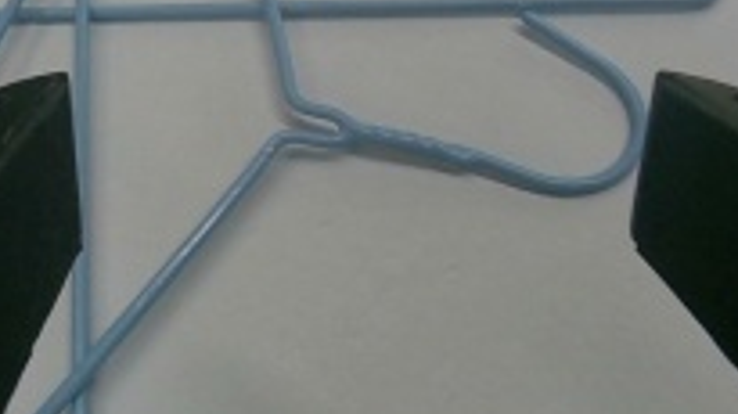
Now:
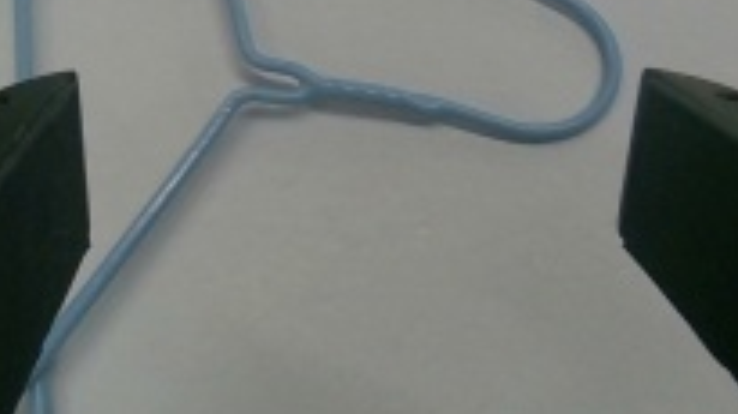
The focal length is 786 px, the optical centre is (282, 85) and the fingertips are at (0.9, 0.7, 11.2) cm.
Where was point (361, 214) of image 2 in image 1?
[393, 255]
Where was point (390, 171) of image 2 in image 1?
[422, 215]
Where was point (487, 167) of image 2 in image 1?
[517, 217]
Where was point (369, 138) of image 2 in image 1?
[403, 184]
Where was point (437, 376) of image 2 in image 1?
out of view
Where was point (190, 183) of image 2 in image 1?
[231, 217]
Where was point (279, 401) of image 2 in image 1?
out of view
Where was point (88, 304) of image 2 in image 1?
[128, 326]
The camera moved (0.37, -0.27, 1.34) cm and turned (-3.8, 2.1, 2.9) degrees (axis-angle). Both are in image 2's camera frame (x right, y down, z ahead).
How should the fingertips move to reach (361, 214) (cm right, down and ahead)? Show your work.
In image 1: (393, 255)
Lens distortion: small
With the camera's turn undone = (393, 255) rotated by (3.8, -2.1, -2.9) degrees = (370, 196)
Shift in y = 196 - 214 = -18 px
Pixels from centre = 196 - 85 = 111 px
Depth = (focal length * move down - pixels from centre * move ahead) / shift = (786 * (-0.27) - 111 * 1.34) / (-18) = (-212.22 - 148.74) / (-18) = -360.96 / (-18) = 20.1 cm
Right of the camera = (x - centre x) * depth / focal length = (361 - 282) * 20.1 / 786 = 2.0 cm
Down from the camera = (y - centre y) * depth / focal length = (214 - 85) * 20.1 / 786 = 3.3 cm
From the fingertips = (right, down, depth) - fingertips = (2.0, 3.3, 20.1) - (0.9, 0.7, 11.2) = (1.1, 2.6, 8.9) cm
Is that point where the fingertips would close? no
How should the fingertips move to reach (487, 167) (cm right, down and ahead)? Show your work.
In image 1: (517, 217)
Lens distortion: small
With the camera's turn undone = (517, 217) rotated by (3.8, -2.1, -2.9) degrees = (489, 152)
Shift in y = 152 - 167 = -15 px
Pixels from centre = 152 - 85 = 67 px
Depth = (focal length * move down - pixels from centre * move ahead) / shift = (786 * (-0.27) - 67 * 1.34) / (-15) = (-212.22 - 89.78) / (-15) = -302 / (-15) = 20.1 cm
Right of the camera = (x - centre x) * depth / focal length = (487 - 282) * 20.1 / 786 = 5.2 cm
Down from the camera = (y - centre y) * depth / focal length = (167 - 85) * 20.1 / 786 = 2.1 cm
From the fingertips = (right, down, depth) - fingertips = (5.2, 2.1, 20.1) - (0.9, 0.7, 11.2) = (4.3, 1.4, 8.9) cm
Is that point where the fingertips would close? no
